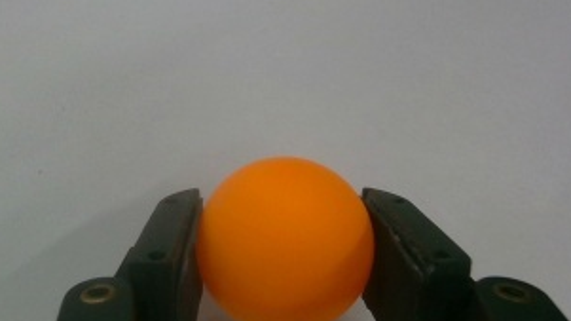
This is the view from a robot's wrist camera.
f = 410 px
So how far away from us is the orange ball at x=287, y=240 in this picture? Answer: 6.7 cm
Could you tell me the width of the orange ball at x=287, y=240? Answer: 3.2 cm
